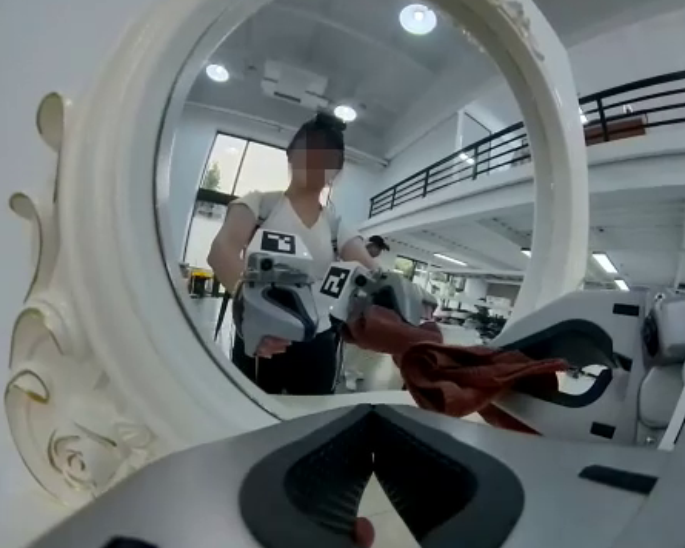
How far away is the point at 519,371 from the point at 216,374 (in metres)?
0.193

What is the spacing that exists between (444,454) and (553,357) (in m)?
0.131

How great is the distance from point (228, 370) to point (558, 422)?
21.7 centimetres

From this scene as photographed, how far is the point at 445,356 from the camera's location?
0.433ft

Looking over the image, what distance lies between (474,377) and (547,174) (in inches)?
13.92

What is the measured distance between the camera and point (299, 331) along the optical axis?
21.0 centimetres

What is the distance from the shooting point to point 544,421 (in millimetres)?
89

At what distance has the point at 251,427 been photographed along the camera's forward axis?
0.437 ft

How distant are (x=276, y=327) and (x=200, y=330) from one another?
0.078 meters

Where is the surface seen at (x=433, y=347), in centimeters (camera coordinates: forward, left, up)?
(13.7, -5.8, -4.7)

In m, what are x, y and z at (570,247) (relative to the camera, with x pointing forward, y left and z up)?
(0.236, -0.314, 0.043)

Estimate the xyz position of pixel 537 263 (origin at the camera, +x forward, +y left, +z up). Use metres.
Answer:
(0.269, -0.281, 0.019)

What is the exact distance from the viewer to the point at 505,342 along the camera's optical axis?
136 mm

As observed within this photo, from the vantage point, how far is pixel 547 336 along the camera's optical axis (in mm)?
112

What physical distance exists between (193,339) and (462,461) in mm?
160

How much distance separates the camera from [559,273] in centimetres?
24.0

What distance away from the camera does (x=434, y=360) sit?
0.131 meters

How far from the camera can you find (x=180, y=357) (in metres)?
0.121
